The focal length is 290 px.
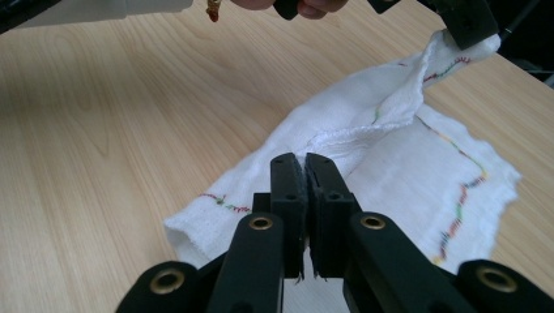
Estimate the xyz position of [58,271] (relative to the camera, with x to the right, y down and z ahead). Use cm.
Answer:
(-12.0, 6.4, 15.4)

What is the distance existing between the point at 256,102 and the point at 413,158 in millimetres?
146

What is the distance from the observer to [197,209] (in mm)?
175

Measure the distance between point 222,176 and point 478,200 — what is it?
0.208 metres

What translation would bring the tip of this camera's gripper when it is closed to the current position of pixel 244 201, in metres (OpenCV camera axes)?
(-0.029, 0.022, 0.066)

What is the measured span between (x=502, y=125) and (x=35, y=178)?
40.9 cm

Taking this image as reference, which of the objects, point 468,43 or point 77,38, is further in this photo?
point 77,38

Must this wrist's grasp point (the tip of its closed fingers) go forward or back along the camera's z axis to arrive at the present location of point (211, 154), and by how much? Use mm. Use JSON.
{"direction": "forward", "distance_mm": 102}

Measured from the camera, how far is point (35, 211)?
0.170 metres

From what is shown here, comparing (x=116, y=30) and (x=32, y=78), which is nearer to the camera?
(x=32, y=78)

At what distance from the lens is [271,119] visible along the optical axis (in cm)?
24.6

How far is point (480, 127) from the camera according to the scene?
0.942 ft

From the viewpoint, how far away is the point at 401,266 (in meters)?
0.055

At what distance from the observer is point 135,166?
198 millimetres

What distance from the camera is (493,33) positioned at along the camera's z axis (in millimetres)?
180

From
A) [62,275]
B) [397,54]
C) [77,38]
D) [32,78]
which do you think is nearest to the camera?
[62,275]

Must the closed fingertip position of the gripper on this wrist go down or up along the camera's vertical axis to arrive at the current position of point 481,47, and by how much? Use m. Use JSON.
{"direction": "up", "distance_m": 0.079}

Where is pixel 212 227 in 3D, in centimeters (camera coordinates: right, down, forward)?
(-3.8, 4.2, 16.7)

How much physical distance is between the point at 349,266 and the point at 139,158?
176mm

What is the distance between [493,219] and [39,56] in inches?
15.83

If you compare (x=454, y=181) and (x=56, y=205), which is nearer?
(x=56, y=205)

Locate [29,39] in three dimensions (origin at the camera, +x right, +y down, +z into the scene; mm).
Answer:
(-223, -105, 255)

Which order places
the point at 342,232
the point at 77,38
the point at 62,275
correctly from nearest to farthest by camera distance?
1. the point at 342,232
2. the point at 62,275
3. the point at 77,38

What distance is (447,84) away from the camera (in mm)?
322

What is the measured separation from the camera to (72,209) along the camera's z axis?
17.5 centimetres

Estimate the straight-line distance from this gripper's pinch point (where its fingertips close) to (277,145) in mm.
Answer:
102

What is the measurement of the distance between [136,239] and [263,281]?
0.480ft
